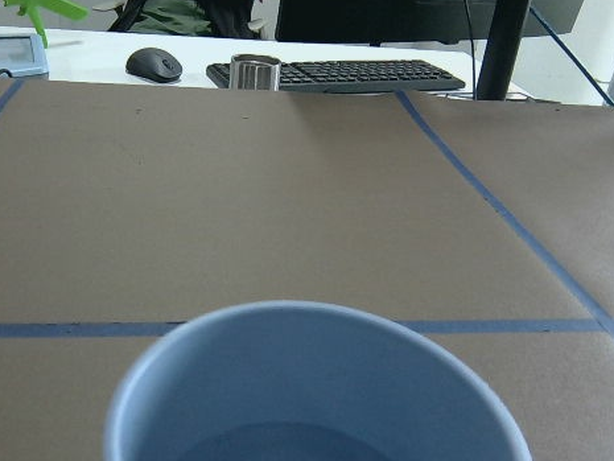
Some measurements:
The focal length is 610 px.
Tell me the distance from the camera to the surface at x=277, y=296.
Close to 33.5 centimetres.
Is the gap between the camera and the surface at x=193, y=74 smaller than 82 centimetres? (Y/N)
N
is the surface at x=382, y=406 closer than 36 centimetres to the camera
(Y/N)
Y
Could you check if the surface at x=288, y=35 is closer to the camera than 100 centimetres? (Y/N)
Y
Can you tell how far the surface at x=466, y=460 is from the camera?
Approximately 13.2 centimetres.
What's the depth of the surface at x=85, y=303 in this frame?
Around 30.8 centimetres.
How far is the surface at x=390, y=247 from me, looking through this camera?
Roughly 39.6 centimetres from the viewpoint.
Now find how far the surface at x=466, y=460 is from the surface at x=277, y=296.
The distance is about 21.0 centimetres.
